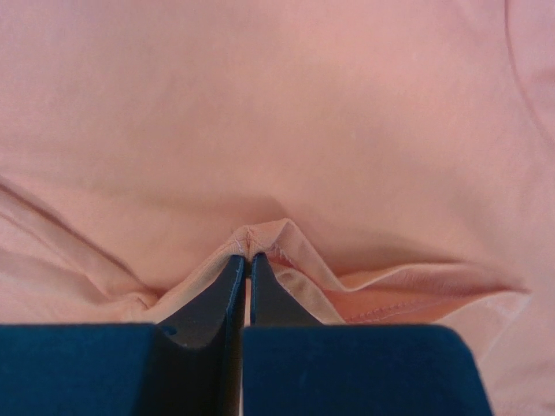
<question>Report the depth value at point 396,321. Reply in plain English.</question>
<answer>It's 19.0 cm away.</answer>
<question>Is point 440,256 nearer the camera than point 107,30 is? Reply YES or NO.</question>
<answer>NO</answer>
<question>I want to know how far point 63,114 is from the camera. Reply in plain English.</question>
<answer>15.2 cm or so.</answer>
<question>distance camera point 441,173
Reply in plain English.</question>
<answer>Its depth is about 17.0 cm.</answer>
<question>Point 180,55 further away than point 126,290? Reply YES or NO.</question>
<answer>NO</answer>
